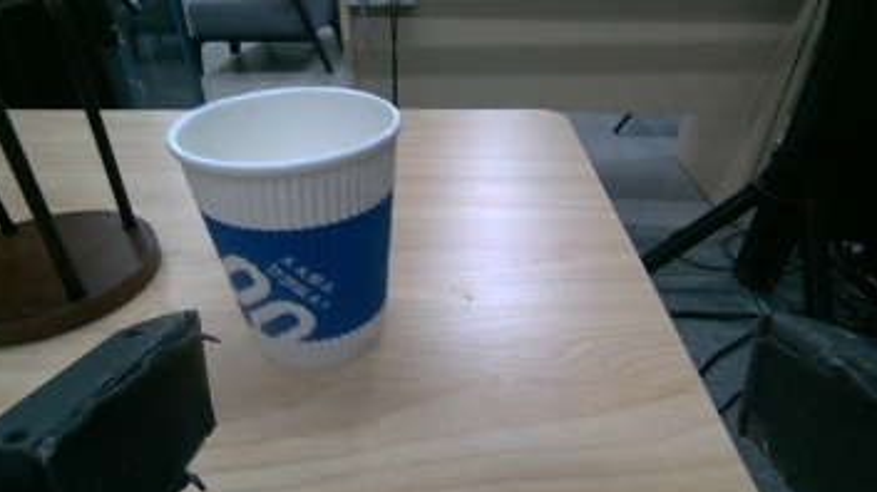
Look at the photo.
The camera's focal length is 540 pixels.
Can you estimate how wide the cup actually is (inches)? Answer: I'd estimate 2.5 inches.
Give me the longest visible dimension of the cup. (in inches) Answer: Probably 4.2 inches.
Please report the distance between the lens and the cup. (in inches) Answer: Close to 6.7 inches.
